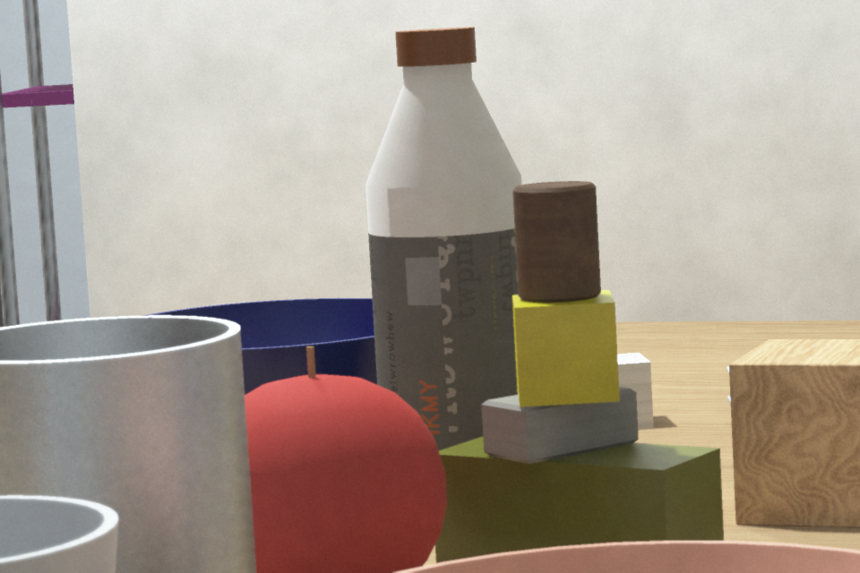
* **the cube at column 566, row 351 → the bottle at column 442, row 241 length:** 9 cm.
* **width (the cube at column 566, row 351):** 3 cm.
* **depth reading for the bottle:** 95 cm.
